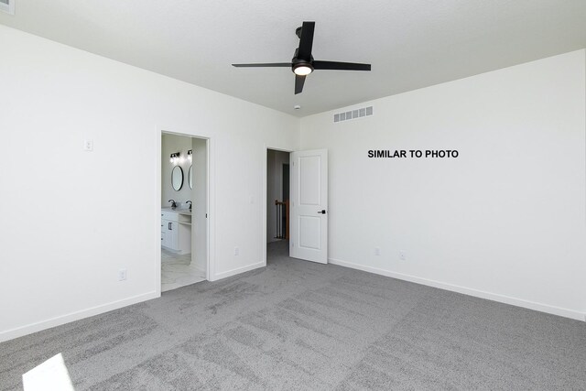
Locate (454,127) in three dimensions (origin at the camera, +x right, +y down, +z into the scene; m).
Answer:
(2.13, -0.89, 3.67)

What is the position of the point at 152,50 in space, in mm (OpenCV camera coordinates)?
(-1447, -1489, 2861)

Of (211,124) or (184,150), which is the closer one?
(211,124)

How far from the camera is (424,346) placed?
7.79ft

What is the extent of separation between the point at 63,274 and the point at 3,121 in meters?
1.49

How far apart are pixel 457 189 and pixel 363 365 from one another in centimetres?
263

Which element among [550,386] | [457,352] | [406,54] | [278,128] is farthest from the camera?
[278,128]

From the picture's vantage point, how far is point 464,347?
2365mm

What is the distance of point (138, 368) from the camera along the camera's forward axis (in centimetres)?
206

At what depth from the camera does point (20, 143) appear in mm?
2512

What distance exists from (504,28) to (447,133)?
143 cm

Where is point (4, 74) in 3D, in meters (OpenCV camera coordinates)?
(-2.53, -1.06, 2.43)

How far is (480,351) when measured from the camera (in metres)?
2.31

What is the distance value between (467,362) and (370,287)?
1668 mm

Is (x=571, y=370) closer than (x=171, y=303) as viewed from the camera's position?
Yes

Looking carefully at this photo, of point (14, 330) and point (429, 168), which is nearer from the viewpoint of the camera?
point (14, 330)

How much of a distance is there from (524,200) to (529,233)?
0.38 metres

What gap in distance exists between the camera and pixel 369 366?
2.10 meters

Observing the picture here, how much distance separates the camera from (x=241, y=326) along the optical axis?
8.82ft

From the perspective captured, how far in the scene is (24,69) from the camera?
2529 millimetres

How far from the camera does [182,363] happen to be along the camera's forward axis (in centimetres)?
213

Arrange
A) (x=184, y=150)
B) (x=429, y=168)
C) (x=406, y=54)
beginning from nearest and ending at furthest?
(x=406, y=54) < (x=429, y=168) < (x=184, y=150)

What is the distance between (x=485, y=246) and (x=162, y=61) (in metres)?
4.41
